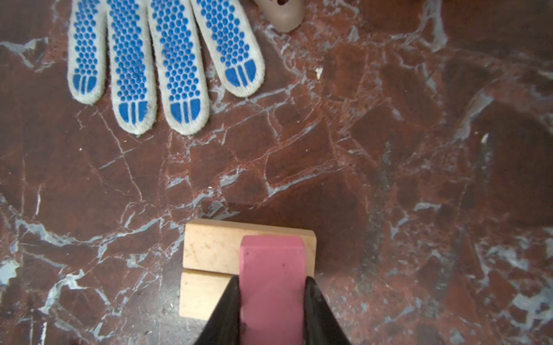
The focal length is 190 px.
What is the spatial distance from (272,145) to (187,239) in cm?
7.2

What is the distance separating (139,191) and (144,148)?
27 mm

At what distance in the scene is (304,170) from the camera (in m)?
0.121

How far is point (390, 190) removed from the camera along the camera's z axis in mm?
117

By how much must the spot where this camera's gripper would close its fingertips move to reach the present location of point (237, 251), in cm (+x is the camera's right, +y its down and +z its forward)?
(-1.7, -0.9, 1.6)

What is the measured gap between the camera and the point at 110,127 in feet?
0.434

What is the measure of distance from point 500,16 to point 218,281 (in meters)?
0.215

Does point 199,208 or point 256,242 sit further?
point 199,208

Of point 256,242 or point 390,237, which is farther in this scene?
point 390,237

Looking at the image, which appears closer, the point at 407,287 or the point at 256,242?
the point at 256,242

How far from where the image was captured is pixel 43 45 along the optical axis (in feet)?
0.447

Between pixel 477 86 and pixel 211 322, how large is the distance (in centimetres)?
17.5

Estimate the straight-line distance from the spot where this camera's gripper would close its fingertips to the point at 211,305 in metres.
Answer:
0.041

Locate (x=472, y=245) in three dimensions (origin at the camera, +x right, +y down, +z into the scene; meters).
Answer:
(0.118, 0.039, 0.114)

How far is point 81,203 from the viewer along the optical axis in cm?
13.4

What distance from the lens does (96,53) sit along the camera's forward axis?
0.417 ft

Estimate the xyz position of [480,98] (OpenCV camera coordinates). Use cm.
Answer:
(12.2, -4.1, 11.3)

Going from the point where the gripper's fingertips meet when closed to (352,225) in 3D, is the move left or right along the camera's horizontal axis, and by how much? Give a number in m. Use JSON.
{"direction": "right", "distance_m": 0.052}

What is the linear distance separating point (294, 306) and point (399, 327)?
0.268ft

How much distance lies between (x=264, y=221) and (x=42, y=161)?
161 mm

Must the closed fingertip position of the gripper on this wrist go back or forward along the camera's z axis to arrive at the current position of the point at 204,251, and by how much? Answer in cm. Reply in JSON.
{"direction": "forward", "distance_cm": 1.7}

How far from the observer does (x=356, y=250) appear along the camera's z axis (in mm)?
119

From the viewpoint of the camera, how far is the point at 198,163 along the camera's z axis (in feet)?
0.417

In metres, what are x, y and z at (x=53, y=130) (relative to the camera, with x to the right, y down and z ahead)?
(-0.151, -0.028, 0.136)

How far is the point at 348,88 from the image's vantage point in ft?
0.391
